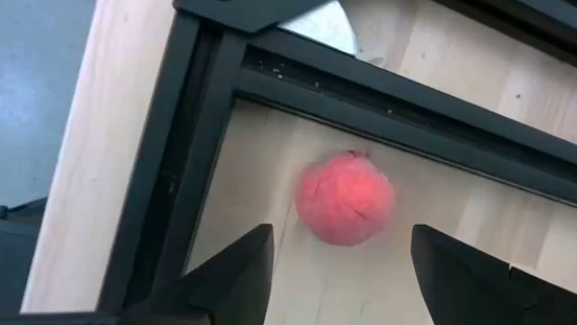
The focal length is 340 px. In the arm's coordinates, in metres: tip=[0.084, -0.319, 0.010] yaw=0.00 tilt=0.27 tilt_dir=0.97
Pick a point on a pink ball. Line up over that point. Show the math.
Pink ball: pixel (345, 193)
Spot straight below the gripper: (348, 237)
Offset right in the image ~ -0.002 m
Offset up in the image ~ 0.015 m
Image right, in the arm's axes = (cos(yaw), sin(yaw)) = (cos(0.00), sin(0.00)) = (1.000, 0.000)
Image up, in the arm's axes = (-sin(yaw), cos(yaw)) = (0.000, 1.000)
Move = offset right * image right + offset up * image up = -0.002 * (1.000, 0.000) + 0.015 * (0.000, 1.000) = (-0.002, 0.015) m
Target = tip + move = (0.084, -0.319) + (-0.002, 0.015) = (0.082, -0.304) m
Length of the move = sqrt((-0.002)**2 + 0.015**2) = 0.015 m
Lined up before the move (within 0.02 m)? 0.015 < 0.02, so yes
